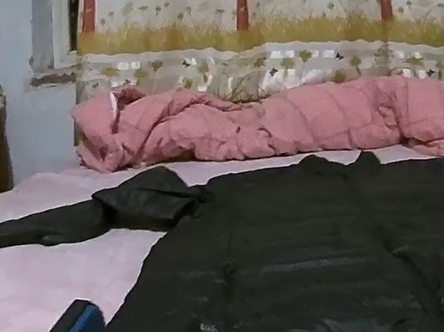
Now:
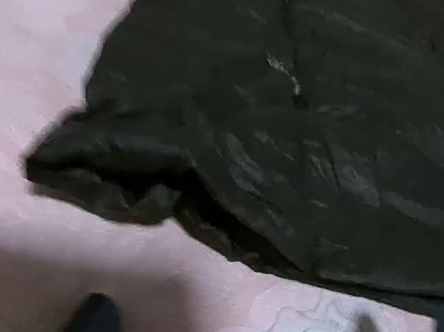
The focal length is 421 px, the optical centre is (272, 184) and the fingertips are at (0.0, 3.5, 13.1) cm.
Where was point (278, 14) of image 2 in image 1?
[221, 287]
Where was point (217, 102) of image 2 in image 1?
out of view
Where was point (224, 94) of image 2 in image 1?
out of view
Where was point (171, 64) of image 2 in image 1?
out of view
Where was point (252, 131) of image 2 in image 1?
out of view
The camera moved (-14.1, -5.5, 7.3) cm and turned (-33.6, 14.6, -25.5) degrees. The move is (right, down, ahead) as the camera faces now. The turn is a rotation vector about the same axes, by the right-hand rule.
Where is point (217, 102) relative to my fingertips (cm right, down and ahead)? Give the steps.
In image 1: out of view, so can't triangulate
Depth by eye: about 16.9 cm
Right of the camera = (x - centre x) * depth / focal length = (217 - 272) * 16.9 / 421 = -2.2 cm
Down from the camera = (y - centre y) * depth / focal length = (102 - 184) * 16.9 / 421 = -3.3 cm
Offset = (right, down, depth) - fingertips = (-2.2, -3.3, 16.9) - (0.0, 3.5, 13.1) = (-2.2, -6.8, 3.8) cm
Between the fingers? no
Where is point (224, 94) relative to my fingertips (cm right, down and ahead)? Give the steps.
In image 1: out of view, so can't triangulate
Depth by eye: about 17.8 cm
Right of the camera = (x - centre x) * depth / focal length = (224 - 272) * 17.8 / 421 = -2.0 cm
Down from the camera = (y - centre y) * depth / focal length = (94 - 184) * 17.8 / 421 = -3.8 cm
Offset = (right, down, depth) - fingertips = (-2.0, -3.8, 17.8) - (0.0, 3.5, 13.1) = (-2.0, -7.3, 4.7) cm
Between the fingers? no
